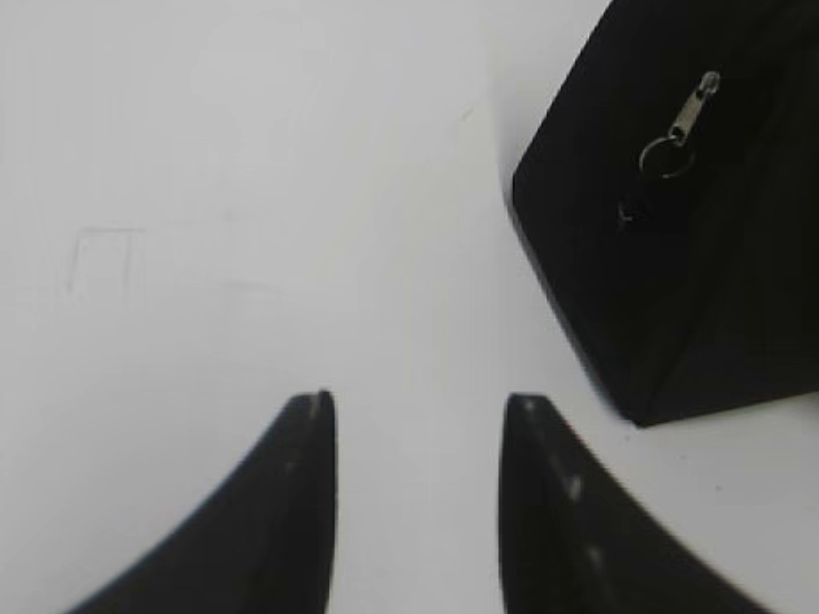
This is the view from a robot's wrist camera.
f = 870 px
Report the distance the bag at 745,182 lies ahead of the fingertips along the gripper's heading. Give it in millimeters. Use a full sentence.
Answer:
Moving straight along its axis, the tool tip reaches the level of the bag at 745,182 after 209 millimeters.
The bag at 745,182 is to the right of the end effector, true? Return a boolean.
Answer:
true
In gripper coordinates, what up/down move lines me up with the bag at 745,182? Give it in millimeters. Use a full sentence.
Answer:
For the arm to point straight at the bag at 745,182, its up/down shift in gripper coordinates is 27 millimeters down.
